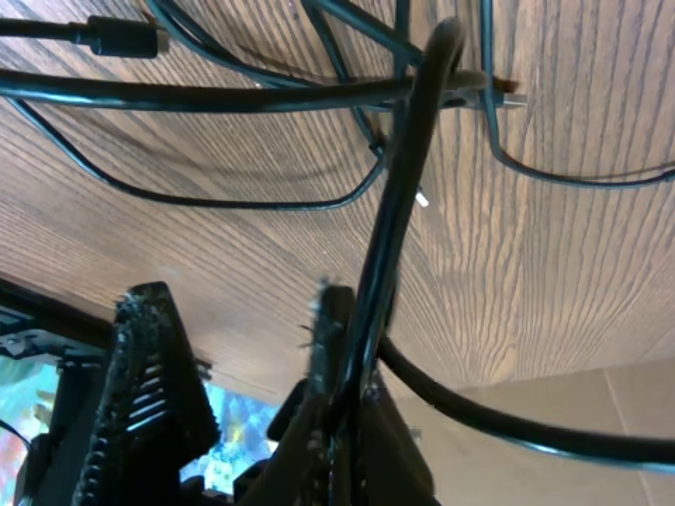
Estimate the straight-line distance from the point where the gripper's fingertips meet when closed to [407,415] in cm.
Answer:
81.9

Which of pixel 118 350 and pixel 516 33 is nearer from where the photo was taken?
pixel 118 350

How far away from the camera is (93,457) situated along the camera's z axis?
0.14 meters

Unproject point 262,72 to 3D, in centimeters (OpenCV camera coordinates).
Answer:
(-3.1, -7.5, 18.9)

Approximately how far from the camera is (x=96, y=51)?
0.15 m

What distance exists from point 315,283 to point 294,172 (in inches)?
5.77

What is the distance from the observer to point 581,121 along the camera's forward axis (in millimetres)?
230

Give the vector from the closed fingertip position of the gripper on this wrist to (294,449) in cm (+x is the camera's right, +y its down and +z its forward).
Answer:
(-0.7, -0.5, -2.7)

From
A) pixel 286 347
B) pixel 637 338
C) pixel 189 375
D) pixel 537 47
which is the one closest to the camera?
pixel 189 375

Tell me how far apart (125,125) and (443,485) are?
0.80 meters

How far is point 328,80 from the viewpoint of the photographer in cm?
19.7

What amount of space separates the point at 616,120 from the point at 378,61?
0.437 ft

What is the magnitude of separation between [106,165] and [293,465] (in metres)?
0.22

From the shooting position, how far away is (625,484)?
70.8cm

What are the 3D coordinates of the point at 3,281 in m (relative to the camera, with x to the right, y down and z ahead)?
(-0.243, 0.021, 0.334)

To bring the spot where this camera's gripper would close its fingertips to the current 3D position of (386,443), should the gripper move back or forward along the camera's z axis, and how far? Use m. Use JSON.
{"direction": "back", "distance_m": 0.026}

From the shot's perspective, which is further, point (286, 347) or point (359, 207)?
point (286, 347)

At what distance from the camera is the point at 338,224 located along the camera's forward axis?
301 mm

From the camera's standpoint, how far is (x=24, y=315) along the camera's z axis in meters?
0.35

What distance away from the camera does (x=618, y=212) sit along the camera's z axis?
0.31 meters

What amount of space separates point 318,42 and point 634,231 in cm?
28.8

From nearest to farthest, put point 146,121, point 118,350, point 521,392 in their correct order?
point 118,350 → point 146,121 → point 521,392

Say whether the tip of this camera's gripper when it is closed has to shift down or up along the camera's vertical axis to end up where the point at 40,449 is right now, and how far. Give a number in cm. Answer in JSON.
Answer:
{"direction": "down", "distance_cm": 11.6}

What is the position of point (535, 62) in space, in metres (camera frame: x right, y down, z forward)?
(0.085, -0.082, 0.195)

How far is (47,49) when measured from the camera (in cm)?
17.5

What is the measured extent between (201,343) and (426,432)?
0.52 metres

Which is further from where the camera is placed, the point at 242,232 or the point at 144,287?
the point at 242,232
